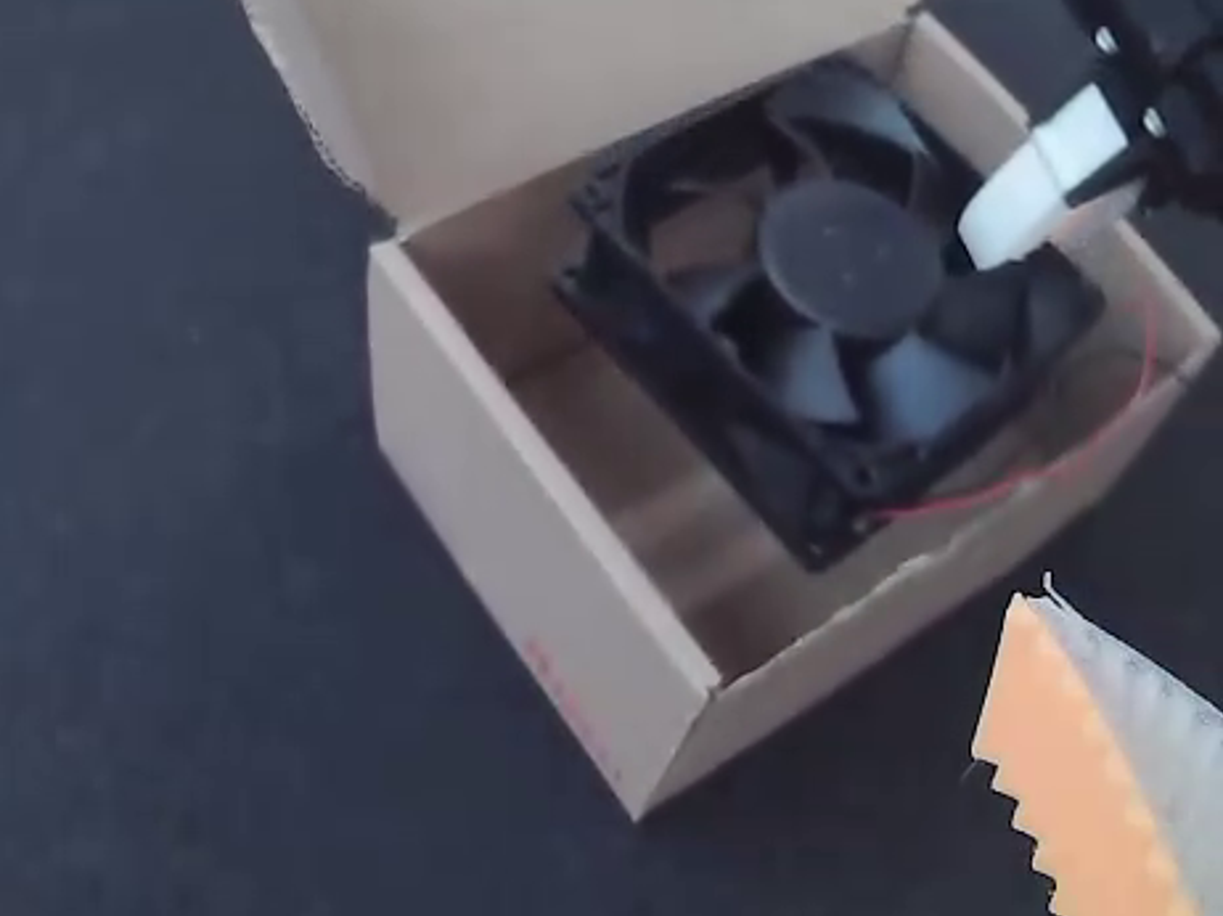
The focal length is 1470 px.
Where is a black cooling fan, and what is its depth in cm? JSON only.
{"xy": [776, 274], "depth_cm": 31.2}
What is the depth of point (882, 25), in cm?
37.1
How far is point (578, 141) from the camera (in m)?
0.33
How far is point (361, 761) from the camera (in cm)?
35.0
